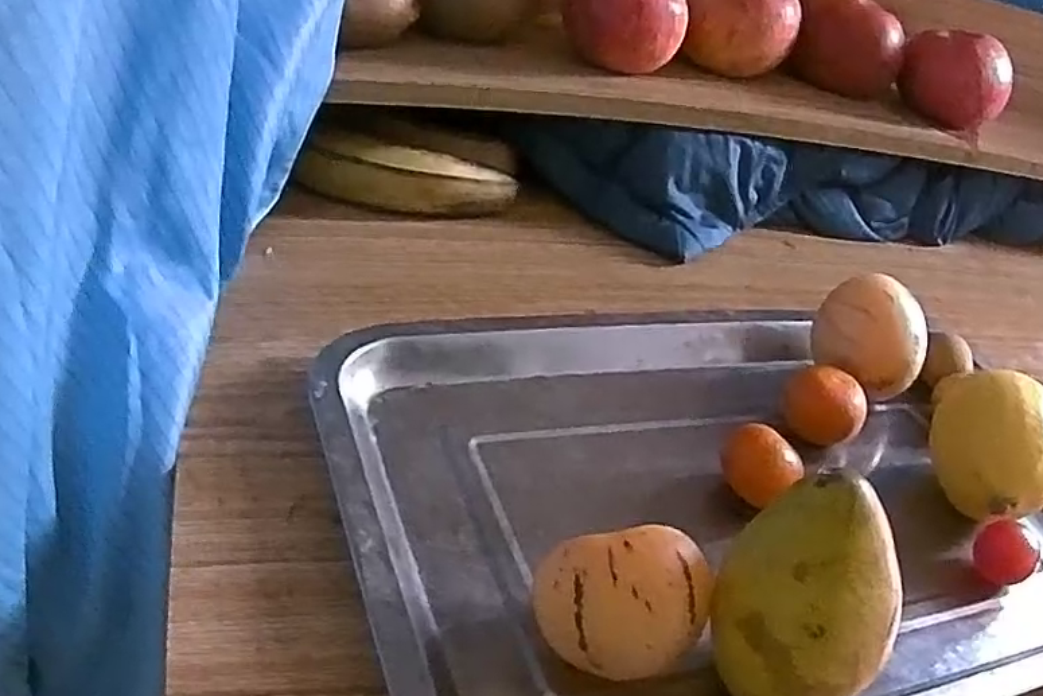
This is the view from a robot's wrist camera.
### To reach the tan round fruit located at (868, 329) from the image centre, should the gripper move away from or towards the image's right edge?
Towards

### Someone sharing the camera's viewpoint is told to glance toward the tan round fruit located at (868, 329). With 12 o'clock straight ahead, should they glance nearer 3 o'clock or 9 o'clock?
3 o'clock

